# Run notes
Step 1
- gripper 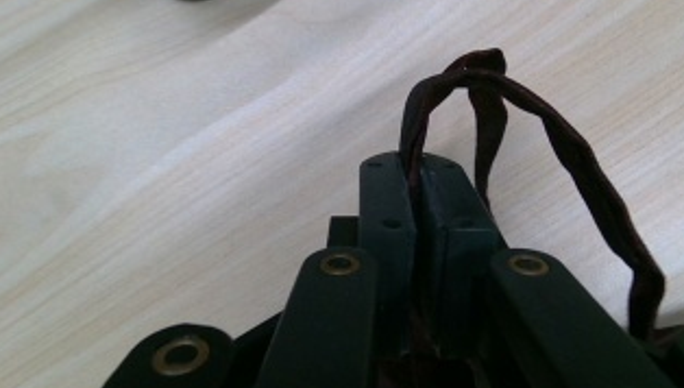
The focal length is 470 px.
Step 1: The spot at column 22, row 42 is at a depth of 173 mm.
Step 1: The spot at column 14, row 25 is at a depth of 174 mm.
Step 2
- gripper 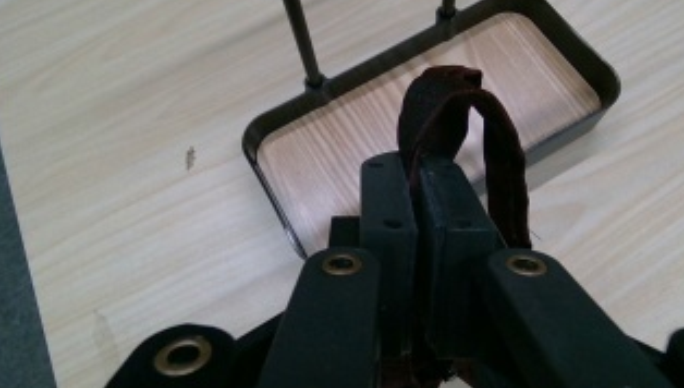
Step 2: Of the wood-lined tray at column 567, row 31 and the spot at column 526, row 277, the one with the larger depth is the wood-lined tray at column 567, row 31.
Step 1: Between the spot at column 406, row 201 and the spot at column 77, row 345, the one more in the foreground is the spot at column 406, row 201.
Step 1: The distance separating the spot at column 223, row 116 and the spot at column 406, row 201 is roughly 91 mm.
